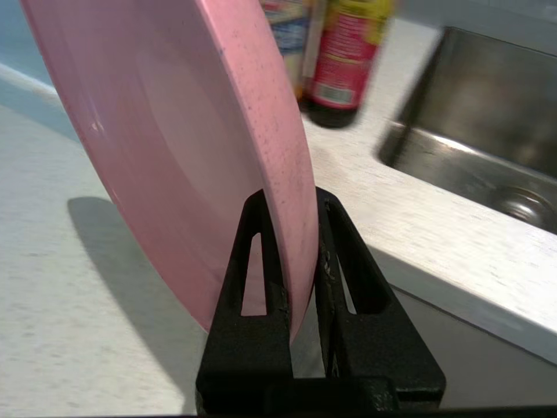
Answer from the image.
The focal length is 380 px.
Which one is farther, camera-wise: the spot at (114, 391) or the spot at (73, 188)?
the spot at (73, 188)
How distant is the spot at (49, 263) from the spot at (22, 285)? [cm]
2.6 cm
Check whether the distance from the camera to the spot at (16, 326) exceeds 60 cm. Write 1 for yes and 0 for no.
0
depth of the spot at (22, 285)
[cm]
29.7 cm
Identify the one closer to the camera: the spot at (49, 263) or the spot at (65, 139).
the spot at (49, 263)
What depth would a depth sensor at the camera report for the spot at (46, 301)? [cm]
29.0 cm
